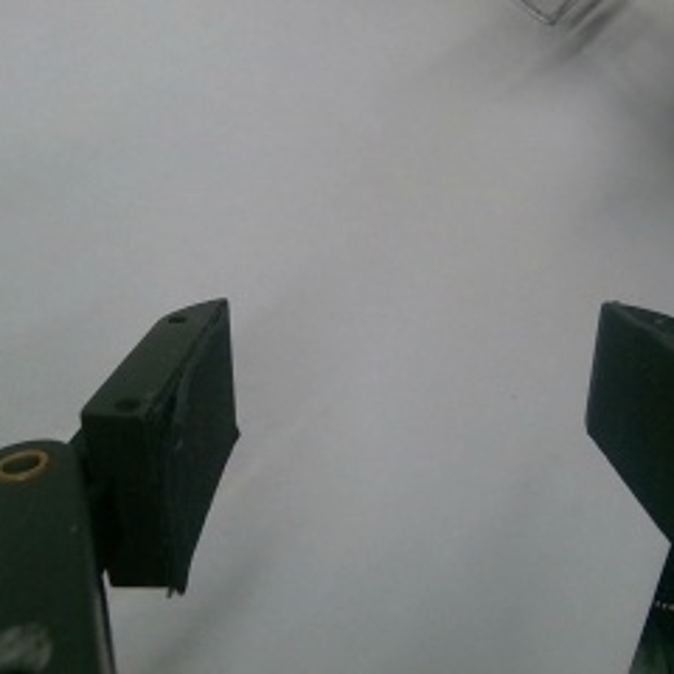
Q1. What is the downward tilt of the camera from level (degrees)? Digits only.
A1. 57

